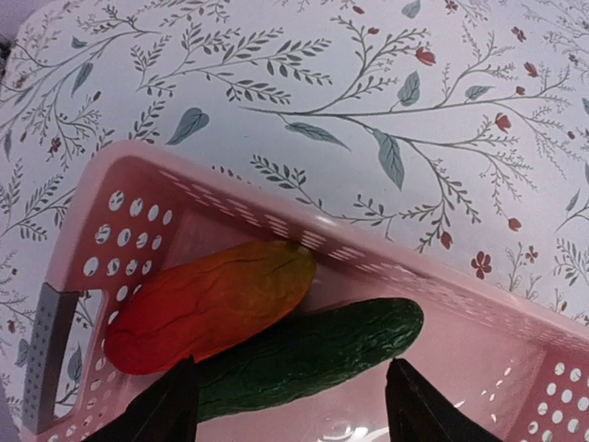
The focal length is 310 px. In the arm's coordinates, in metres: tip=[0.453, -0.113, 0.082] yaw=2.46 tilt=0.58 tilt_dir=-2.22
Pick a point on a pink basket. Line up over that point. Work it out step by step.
Pink basket: pixel (148, 212)
Where the gripper would land: (294, 344)
Gap right in the picture ≈ -0.070 m
Gap up in the picture ≈ 0.061 m
Picture right, in the arm's axes = (cos(yaw), sin(yaw)) = (cos(2.46), sin(2.46)) = (-0.777, 0.630)
Picture up, in the arm's axes = (-sin(yaw), cos(yaw)) = (-0.630, -0.777)
Move = gap right × picture right + gap up × picture up = -0.070 × (-0.777, 0.630) + 0.061 × (-0.630, -0.777) = (0.016, -0.091) m
Goal = tip + move = (0.453, -0.113) + (0.016, -0.091) = (0.469, -0.204) m
Distance to move = √(0.016² + (-0.091)²) = 0.092 m
Lined up before the move (within 0.02 m)? 0.092 ≥ 0.02, so no
